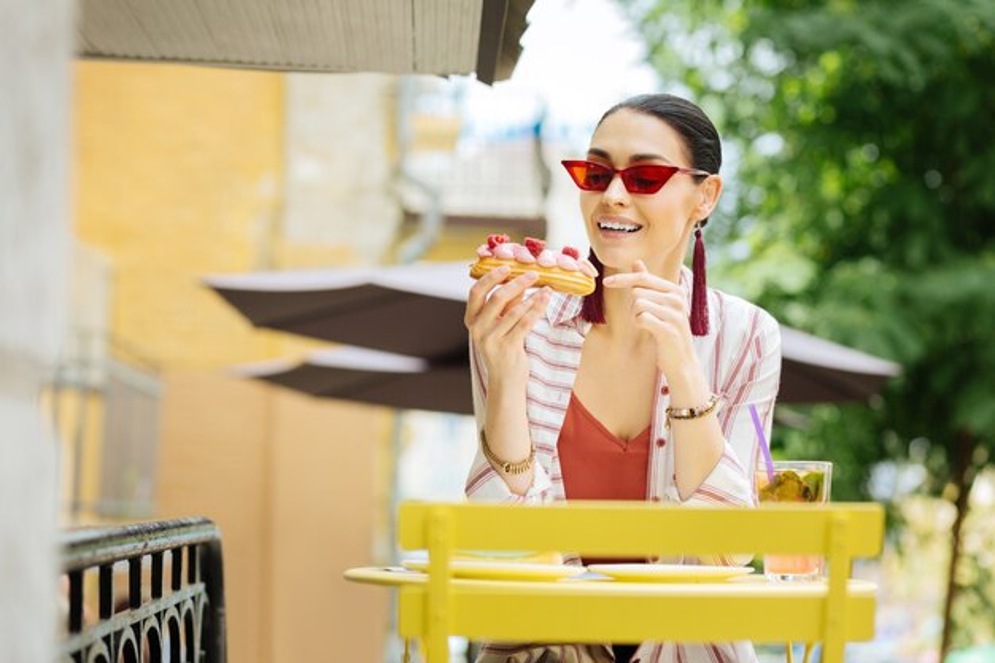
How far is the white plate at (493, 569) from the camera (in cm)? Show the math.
Edges: (407, 568), (581, 572)
Actual size ≈ 24.4 cm
Apparent size = √((581 - 407)² + (572 - 568)²) = 174 px
Focal length ≈ 1610 px
Distance = focal length × actual size / apparent size = 1610 × 24.4 / 174 = 225.8 cm
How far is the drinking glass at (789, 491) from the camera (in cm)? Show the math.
Edges: (792, 460), (792, 580)
Actual size ≈ 21.4 cm
Apparent size = 580 - 460 = 120 px
Distance = focal length × actual size / apparent size = 1610 × 21.4 / 120 = 287.1 cm
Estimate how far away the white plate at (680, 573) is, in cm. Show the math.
Edges: (588, 570), (747, 574)
Actual size ≈ 23.5 cm
Apparent size = √((747 - 588)² + (574 - 570)²) = 159 px
Distance = focal length × actual size / apparent size = 1610 × 23.5 / 159 = 238.0 cm
